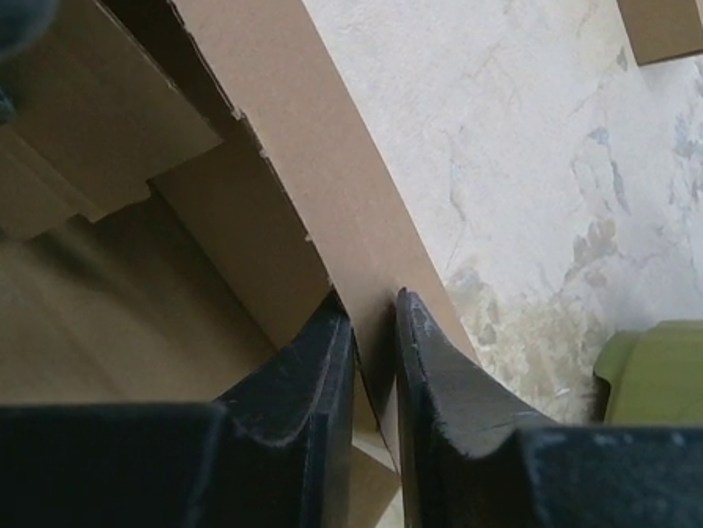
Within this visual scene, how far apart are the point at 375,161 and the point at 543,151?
0.25 meters

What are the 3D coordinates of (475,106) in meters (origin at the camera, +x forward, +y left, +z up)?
(0.320, -0.066, 0.083)

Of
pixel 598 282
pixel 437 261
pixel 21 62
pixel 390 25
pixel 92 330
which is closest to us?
pixel 21 62

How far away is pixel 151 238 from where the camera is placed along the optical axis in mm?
207

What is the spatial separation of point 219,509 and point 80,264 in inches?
6.66

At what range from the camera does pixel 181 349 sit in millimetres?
215

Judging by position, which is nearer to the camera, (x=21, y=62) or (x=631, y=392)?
(x=21, y=62)

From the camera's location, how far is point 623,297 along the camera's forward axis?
0.42 m

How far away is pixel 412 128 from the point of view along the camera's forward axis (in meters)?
0.29

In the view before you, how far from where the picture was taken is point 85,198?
0.14 meters

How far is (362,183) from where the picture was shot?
141 mm

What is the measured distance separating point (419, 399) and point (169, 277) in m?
0.15

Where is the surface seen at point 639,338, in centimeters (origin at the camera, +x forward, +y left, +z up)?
(40.2, -19.0, -4.9)

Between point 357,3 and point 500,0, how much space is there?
0.363 ft

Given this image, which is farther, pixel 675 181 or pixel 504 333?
pixel 675 181

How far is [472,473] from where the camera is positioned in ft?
0.15

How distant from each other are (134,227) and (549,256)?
24.8 cm

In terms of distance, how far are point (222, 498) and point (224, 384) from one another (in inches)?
7.36

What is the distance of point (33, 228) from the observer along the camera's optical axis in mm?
162

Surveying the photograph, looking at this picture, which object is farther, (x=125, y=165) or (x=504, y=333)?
(x=504, y=333)

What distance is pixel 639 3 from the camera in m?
0.42

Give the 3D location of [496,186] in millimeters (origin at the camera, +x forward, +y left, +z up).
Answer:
(331, -78, 42)

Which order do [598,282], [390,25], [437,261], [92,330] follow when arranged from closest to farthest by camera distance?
[92,330] < [390,25] < [437,261] < [598,282]
